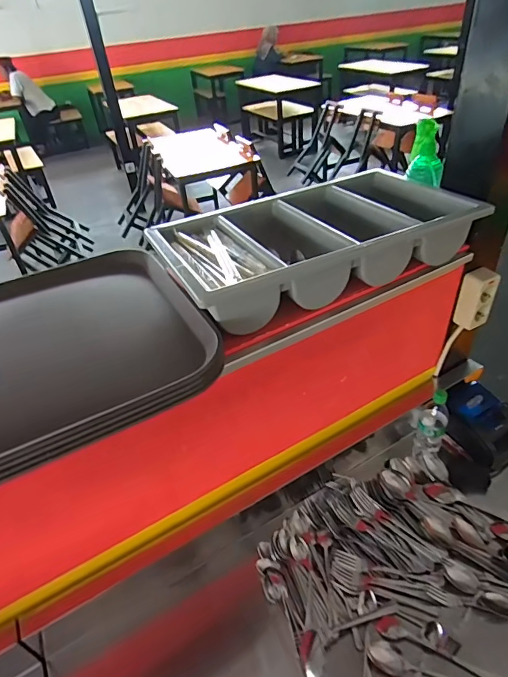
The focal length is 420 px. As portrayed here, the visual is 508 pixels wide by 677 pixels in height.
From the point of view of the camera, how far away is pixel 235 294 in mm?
556

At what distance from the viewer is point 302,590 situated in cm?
70.2

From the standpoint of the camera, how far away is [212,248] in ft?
2.191

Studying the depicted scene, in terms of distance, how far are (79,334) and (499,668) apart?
90.9 cm

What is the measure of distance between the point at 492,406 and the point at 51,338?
90.5 centimetres

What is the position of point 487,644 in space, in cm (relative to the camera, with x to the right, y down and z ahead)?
(36.1, 47.3, 64.6)

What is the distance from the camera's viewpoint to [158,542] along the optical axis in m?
0.781

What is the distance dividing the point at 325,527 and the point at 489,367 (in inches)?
63.75

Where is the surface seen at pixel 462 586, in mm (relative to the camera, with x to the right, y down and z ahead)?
(340, 403, 681)

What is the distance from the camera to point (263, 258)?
603mm

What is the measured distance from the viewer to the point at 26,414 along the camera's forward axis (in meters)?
0.800

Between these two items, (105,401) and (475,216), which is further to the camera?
(105,401)

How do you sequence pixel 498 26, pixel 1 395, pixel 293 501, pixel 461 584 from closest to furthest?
1. pixel 498 26
2. pixel 461 584
3. pixel 1 395
4. pixel 293 501

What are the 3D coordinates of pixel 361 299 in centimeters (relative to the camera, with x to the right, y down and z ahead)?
(17.7, -6.5, 68.5)

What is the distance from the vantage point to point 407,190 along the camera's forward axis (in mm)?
801

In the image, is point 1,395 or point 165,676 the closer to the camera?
point 165,676

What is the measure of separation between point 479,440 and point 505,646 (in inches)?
13.60

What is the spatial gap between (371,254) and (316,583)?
54.8 centimetres

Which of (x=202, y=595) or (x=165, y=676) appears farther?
(x=202, y=595)

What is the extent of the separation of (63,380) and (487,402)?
89.0cm

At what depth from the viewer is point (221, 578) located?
813mm

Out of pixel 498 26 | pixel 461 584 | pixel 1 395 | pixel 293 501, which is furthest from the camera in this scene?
pixel 293 501

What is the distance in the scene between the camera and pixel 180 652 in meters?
0.723
